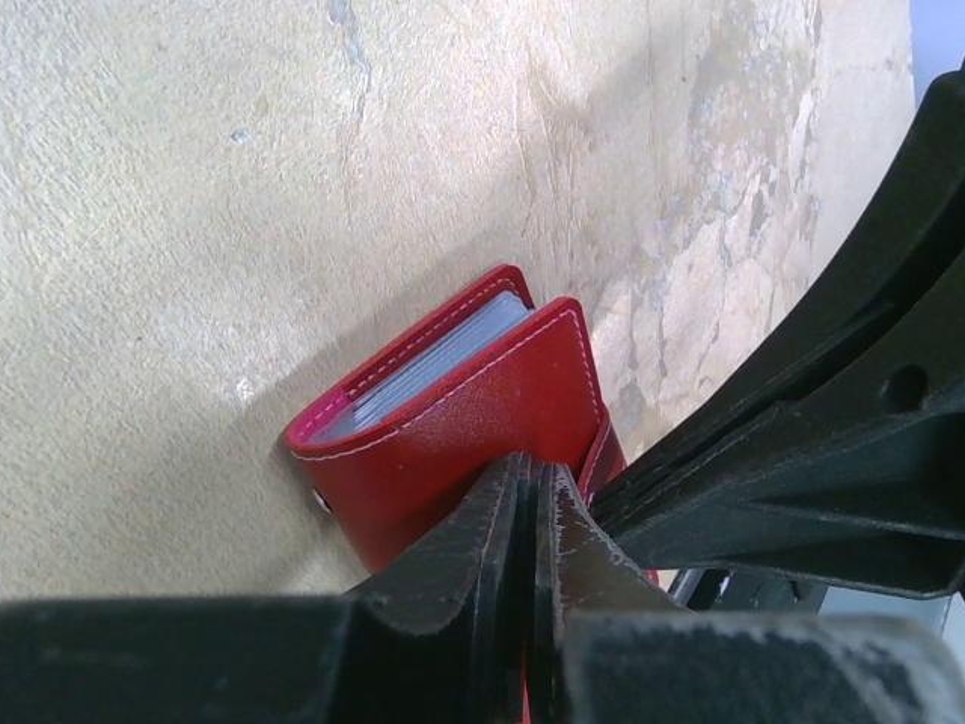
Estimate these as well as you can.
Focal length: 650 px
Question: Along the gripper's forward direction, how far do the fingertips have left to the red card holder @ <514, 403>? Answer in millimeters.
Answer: 13 millimeters

